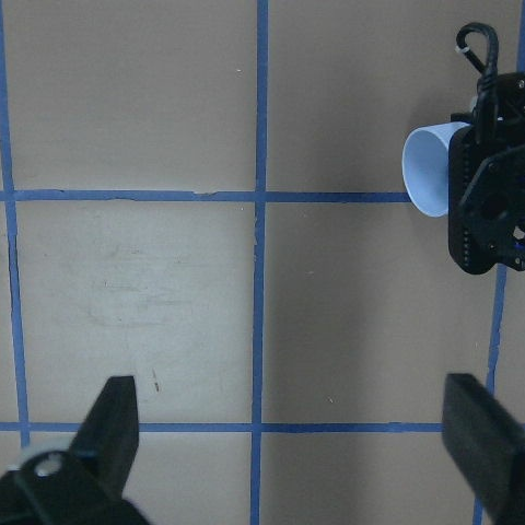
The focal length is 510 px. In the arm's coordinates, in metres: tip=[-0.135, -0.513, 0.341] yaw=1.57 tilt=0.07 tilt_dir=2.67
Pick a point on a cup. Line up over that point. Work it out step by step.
Cup: at (424, 153)
Where the gripper would land: (262, 250)
Gap right in the image ≈ 0.146 m
Gap up in the image ≈ 0.087 m
Image right, in the arm's axes = (cos(yaw), sin(yaw)) = (cos(1.57), sin(1.57)) = (0.001, 1.000)
Image up, in the arm's axes = (-sin(yaw), cos(yaw)) = (-1.000, 0.001)
Move = gap right × image right + gap up × image up = 0.146 × (0.001, 1.000) + 0.087 × (-1.000, 0.001) = (-0.087, 0.146) m
Target = tip + move = (-0.135, -0.513) + (-0.087, 0.146) = (-0.222, -0.367) m
Distance to move = √((-0.087)² + 0.146²) = 0.170 m
Already lined up (within 0.02 m)? 0.170 ≥ 0.02, so no
